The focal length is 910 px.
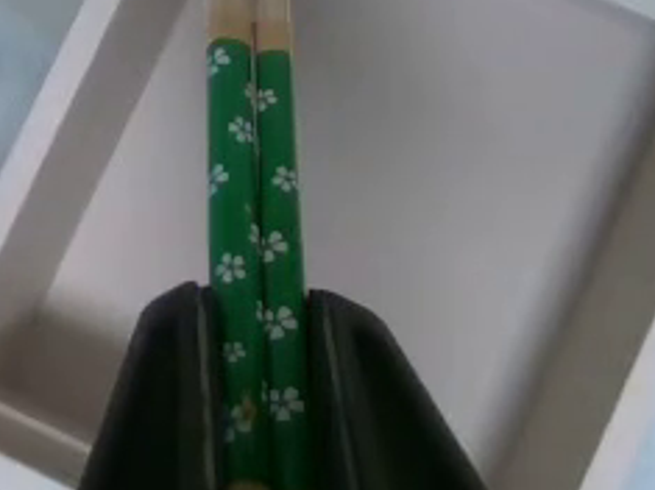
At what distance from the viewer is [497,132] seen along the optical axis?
621 millimetres

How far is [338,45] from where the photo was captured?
62.0 cm

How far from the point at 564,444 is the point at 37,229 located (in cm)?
31.2

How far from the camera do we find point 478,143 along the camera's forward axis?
619mm

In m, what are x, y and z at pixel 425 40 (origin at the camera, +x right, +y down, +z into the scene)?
(0.060, -0.130, 0.619)

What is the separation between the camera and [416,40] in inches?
24.34

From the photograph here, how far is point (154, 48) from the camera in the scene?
0.582m

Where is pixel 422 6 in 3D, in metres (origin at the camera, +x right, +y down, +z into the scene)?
(0.058, -0.152, 0.622)

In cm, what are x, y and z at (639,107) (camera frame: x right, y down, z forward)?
(19.2, -8.4, 61.9)

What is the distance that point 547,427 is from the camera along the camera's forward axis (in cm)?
53.3

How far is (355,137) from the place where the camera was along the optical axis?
61.2cm

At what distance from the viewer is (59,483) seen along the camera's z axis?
403 millimetres

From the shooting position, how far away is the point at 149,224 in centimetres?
59.0

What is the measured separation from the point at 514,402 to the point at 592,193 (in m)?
0.142

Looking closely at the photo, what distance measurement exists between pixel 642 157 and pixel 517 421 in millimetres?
179

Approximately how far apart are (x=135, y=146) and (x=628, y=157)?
312 millimetres

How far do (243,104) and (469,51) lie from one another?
0.450 meters
